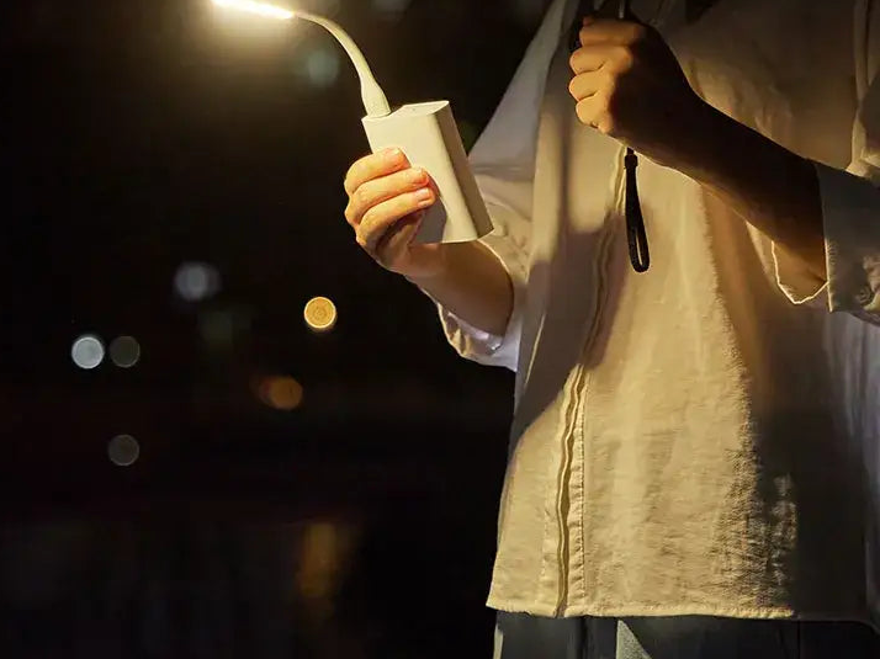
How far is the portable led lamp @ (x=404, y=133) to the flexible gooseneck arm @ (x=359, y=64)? They're about 0.08 metres apart.
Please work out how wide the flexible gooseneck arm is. Close to 0.01 metres.
